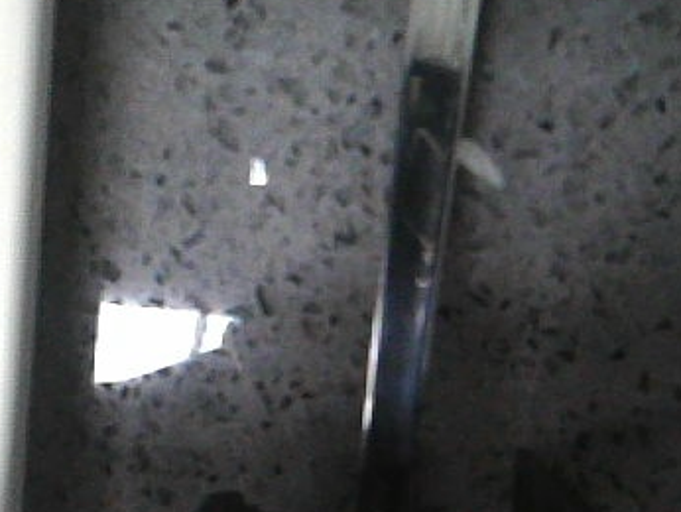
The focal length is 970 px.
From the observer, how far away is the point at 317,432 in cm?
12.8

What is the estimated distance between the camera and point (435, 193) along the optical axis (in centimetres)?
12.2

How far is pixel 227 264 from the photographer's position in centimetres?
12.6

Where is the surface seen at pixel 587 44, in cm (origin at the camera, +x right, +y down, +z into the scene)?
(3.0, -2.6, 12.0)

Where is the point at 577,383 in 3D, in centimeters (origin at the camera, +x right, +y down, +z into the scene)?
(3.1, 1.7, 12.5)

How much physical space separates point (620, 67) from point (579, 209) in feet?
0.059

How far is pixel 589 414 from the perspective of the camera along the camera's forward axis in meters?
0.125

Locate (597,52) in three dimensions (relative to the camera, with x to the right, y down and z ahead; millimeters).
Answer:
(32, -25, 120)

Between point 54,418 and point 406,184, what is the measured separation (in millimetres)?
56

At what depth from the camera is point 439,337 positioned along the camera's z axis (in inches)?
4.94

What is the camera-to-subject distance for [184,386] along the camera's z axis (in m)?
0.128

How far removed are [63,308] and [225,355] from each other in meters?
0.022

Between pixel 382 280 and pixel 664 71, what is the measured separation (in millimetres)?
43

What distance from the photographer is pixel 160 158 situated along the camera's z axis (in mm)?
125

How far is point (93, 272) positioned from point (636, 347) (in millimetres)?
71

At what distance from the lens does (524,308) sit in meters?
0.124

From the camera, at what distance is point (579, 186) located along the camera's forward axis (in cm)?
12.2
